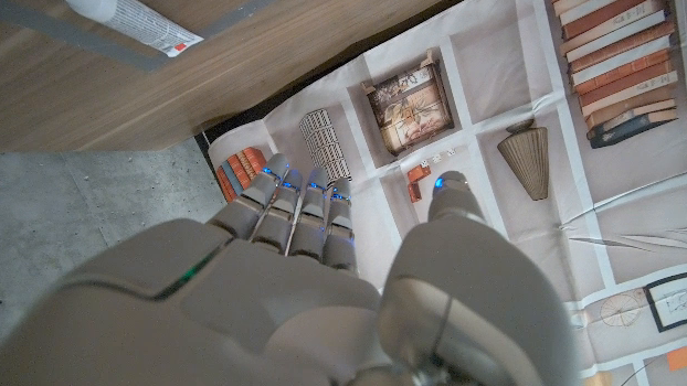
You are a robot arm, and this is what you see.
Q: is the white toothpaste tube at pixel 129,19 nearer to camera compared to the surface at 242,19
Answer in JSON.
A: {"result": true}
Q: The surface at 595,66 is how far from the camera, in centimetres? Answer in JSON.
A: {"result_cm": 40.4}
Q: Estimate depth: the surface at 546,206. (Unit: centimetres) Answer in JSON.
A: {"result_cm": 44.7}
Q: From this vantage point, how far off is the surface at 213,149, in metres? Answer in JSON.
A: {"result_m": 0.461}
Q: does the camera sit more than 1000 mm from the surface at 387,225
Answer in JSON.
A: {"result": false}
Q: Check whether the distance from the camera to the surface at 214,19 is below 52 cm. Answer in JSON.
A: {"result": true}
